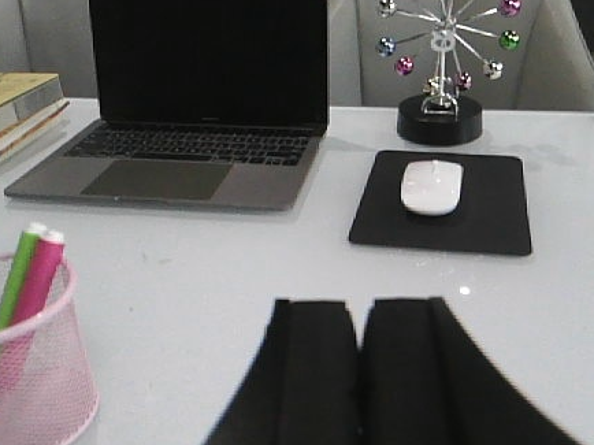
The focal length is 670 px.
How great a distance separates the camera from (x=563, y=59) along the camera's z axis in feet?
2.991

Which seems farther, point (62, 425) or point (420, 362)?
point (62, 425)

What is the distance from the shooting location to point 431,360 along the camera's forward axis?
9.9 cm

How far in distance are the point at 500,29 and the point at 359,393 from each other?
973 mm

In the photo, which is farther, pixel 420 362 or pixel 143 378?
pixel 143 378

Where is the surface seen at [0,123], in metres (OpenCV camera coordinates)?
(-0.336, -0.114, 0.796)

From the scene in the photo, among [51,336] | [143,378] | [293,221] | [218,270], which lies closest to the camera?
[51,336]

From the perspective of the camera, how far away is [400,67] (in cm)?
80.4

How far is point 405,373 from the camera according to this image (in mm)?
97

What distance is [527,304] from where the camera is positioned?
521mm

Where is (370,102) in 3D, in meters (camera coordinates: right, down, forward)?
(0.117, -0.193, 1.067)

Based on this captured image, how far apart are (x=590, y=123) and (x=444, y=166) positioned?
26.2 centimetres

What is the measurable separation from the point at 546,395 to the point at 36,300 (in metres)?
0.325

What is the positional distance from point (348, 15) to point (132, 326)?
0.664 m

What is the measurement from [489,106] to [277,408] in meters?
0.988

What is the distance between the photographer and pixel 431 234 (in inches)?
24.14

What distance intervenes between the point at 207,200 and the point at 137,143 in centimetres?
18.0

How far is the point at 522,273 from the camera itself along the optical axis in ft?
1.825

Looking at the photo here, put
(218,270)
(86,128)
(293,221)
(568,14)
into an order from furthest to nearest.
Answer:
(568,14), (86,128), (293,221), (218,270)

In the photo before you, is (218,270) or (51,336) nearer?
(51,336)

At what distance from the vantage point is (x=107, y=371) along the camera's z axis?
0.492 m

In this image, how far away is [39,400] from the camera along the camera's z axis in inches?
16.12

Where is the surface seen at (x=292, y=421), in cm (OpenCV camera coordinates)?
(0.0, 2.4, 8.6)
